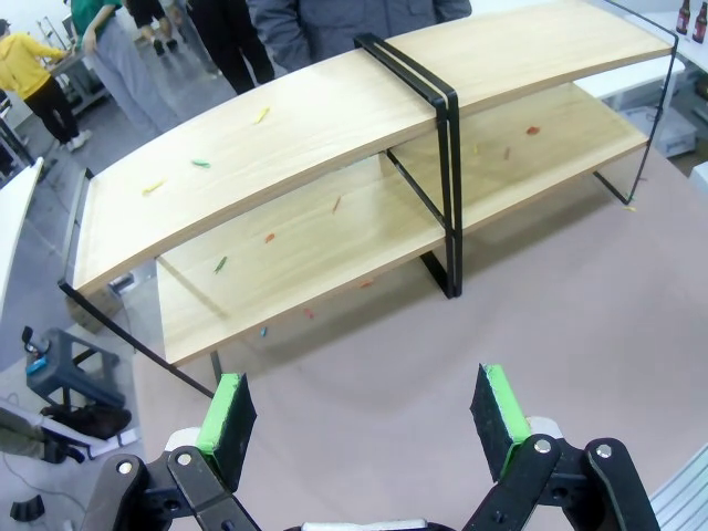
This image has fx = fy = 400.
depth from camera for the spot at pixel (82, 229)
Roughly 39.0 cm.
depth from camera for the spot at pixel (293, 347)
Roughly 63.6 cm.
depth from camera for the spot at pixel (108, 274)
Roughly 34.2 cm.
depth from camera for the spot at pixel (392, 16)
Roughly 72.3 cm.
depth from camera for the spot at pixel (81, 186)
Roughly 42.1 cm.
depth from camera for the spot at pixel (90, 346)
Roughly 162.0 cm.
